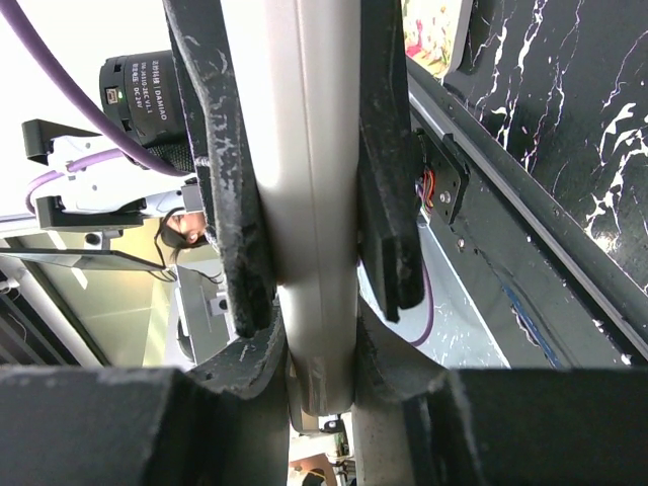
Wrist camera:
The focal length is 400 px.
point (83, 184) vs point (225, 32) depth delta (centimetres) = 23
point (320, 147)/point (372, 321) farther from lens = point (372, 321)
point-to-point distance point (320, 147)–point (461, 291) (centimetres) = 43
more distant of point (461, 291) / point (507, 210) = point (461, 291)
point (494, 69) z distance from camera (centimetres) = 35
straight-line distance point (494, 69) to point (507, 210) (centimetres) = 12
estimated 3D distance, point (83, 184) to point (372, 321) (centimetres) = 30
